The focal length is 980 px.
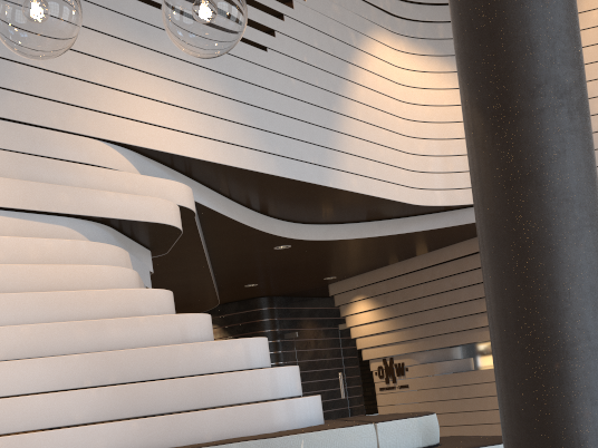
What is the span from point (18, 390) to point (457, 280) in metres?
8.69

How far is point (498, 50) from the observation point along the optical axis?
2979 millimetres

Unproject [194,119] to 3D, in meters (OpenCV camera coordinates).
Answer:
(-0.76, -0.74, 7.46)

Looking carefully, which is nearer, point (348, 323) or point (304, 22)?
point (304, 22)

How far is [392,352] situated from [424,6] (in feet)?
17.1

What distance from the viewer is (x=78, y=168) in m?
6.32

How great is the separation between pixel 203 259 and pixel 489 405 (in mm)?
4797

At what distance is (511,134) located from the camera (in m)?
2.94

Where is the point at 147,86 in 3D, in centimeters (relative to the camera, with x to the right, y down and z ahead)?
(-104, -93, 708)

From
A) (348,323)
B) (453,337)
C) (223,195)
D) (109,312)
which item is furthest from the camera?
(348,323)

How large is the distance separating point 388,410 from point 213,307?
120 inches

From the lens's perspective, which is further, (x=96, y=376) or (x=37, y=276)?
(x=37, y=276)

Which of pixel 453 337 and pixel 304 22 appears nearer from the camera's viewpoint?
pixel 304 22

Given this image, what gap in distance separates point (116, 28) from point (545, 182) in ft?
15.1

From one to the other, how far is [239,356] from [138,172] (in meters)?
2.10

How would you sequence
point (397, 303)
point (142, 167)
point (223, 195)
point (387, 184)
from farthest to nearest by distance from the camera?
point (397, 303) → point (387, 184) → point (223, 195) → point (142, 167)

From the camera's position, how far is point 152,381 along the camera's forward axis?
4.97m

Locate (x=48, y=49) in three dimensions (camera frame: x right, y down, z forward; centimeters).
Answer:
(-46, -32, 193)

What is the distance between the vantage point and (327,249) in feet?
38.0

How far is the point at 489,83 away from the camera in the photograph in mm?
2988

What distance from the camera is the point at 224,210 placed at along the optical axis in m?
8.70

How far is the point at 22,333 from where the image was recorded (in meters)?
4.93

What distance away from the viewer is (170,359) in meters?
5.12
